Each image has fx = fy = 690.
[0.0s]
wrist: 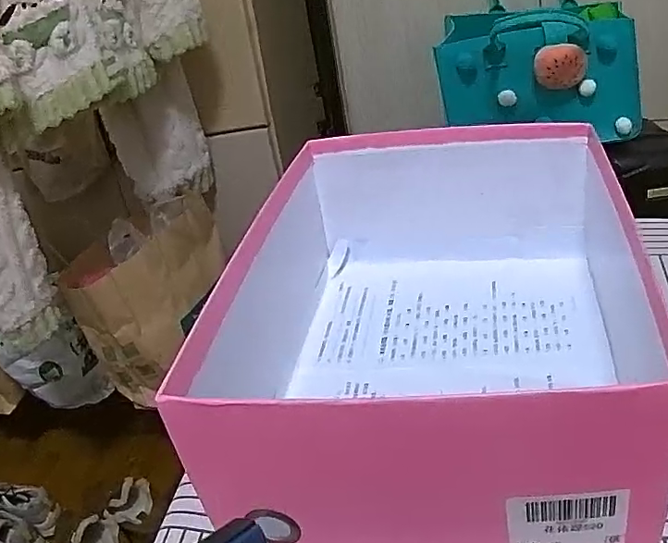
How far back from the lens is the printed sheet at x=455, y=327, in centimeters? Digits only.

44.1

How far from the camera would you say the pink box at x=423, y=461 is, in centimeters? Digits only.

24.3

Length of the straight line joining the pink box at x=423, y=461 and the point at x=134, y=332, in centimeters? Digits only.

95.8

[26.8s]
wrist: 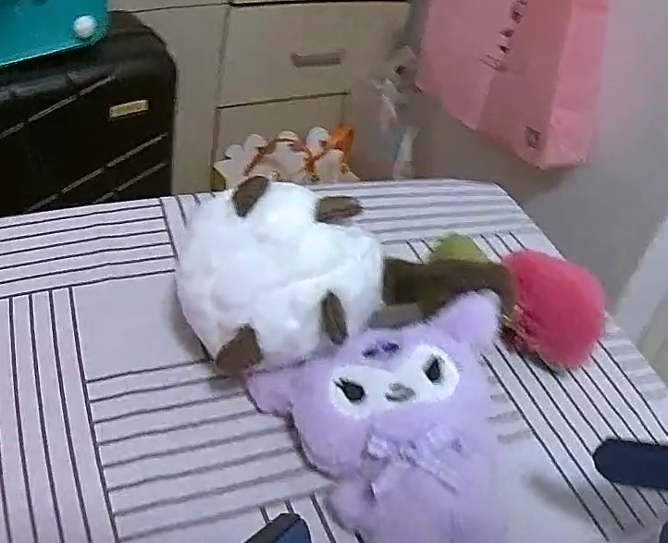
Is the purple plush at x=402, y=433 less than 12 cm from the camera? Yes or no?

No

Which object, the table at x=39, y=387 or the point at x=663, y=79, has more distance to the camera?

point at x=663, y=79

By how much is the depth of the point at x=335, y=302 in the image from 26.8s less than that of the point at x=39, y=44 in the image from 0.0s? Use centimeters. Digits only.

60.9

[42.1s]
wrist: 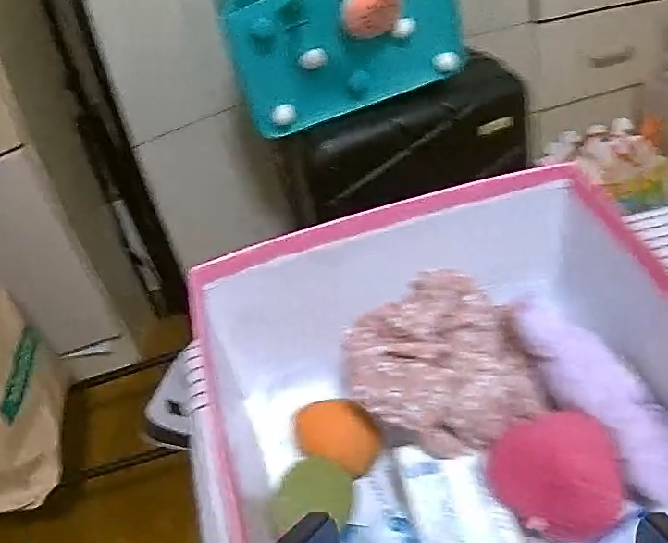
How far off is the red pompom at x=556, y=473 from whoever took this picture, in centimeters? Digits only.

26.3

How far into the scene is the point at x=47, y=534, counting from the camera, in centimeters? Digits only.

109.9

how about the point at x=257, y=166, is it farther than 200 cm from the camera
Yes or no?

No

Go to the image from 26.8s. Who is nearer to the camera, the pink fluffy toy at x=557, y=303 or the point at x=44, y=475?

point at x=44, y=475

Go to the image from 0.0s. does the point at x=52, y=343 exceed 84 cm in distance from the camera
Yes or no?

Yes

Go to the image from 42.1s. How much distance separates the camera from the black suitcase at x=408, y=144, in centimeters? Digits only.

88.8

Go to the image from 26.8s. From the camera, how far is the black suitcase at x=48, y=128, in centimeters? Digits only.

75.0

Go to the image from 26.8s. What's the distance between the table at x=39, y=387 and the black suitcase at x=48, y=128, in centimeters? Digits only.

57.5

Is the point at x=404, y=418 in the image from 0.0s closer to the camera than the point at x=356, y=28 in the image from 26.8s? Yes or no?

Yes

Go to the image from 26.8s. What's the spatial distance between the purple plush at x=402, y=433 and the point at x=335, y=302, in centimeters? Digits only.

5.1

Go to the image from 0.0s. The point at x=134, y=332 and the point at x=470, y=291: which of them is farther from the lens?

point at x=134, y=332

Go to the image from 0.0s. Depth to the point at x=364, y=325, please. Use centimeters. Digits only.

46.0

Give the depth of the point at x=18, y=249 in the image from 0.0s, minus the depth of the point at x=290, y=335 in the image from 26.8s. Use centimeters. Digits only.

67.3

